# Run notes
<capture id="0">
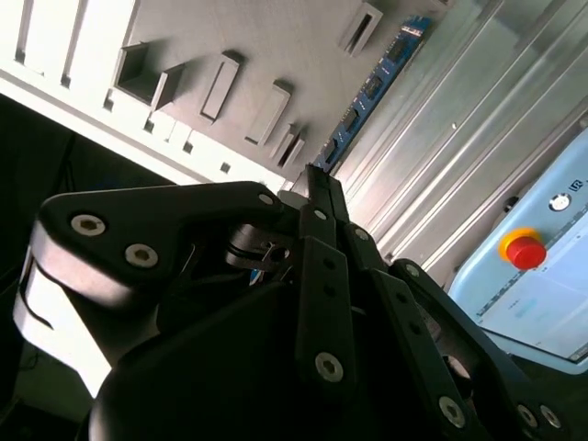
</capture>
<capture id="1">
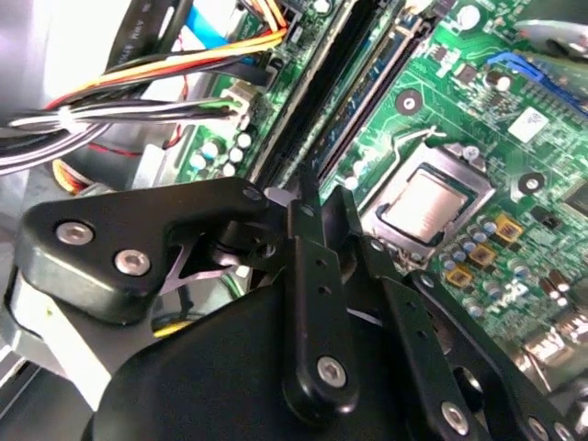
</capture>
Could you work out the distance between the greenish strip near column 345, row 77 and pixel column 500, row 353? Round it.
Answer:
Around 12 centimeters.
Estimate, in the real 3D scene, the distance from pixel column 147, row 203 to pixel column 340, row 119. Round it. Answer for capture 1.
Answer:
Around 11 centimeters.
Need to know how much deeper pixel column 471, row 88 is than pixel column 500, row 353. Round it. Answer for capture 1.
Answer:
Around 6 centimeters.
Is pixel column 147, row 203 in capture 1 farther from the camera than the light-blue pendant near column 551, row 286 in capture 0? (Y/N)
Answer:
N.
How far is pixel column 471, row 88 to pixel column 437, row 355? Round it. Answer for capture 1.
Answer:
Around 13 centimeters.
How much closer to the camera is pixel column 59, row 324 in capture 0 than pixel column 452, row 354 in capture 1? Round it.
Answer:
3 centimeters.
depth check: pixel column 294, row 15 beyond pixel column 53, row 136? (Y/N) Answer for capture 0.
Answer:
N.
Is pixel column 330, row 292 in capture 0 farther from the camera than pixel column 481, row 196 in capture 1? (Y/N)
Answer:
N.
